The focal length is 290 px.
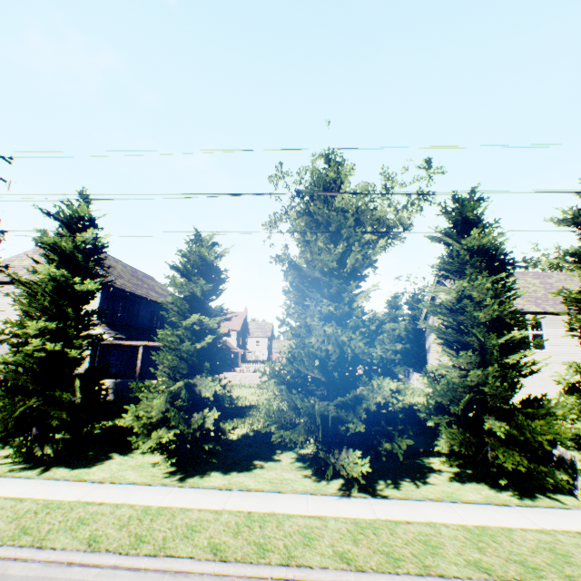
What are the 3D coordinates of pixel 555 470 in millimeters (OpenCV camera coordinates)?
(8127, 5534, 8922)

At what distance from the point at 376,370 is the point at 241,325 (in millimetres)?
48347

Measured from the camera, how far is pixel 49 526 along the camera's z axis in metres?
6.71

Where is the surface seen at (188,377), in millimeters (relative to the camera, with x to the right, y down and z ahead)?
(-3705, 3145, 10539)

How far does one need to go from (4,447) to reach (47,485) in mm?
5352

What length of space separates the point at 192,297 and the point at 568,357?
79.6ft

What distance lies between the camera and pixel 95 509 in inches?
293

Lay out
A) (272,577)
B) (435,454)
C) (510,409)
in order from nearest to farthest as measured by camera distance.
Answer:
(272,577) → (510,409) → (435,454)

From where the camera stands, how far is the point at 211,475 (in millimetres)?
9992

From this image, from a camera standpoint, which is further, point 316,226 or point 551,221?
point 551,221

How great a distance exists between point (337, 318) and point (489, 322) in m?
5.42

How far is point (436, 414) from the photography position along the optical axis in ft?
34.7

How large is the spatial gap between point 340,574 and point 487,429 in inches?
298

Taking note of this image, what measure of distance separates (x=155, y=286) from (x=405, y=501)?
2979 cm

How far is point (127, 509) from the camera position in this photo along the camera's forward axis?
7.48m

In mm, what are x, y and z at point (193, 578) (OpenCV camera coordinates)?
(-1803, 5376, 5418)

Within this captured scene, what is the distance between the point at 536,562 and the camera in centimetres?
593

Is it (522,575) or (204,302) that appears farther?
(204,302)

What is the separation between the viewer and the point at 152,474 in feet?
32.6

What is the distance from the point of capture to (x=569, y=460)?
9102mm

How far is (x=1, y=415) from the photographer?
30.8ft

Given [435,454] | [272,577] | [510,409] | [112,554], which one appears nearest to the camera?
[272,577]
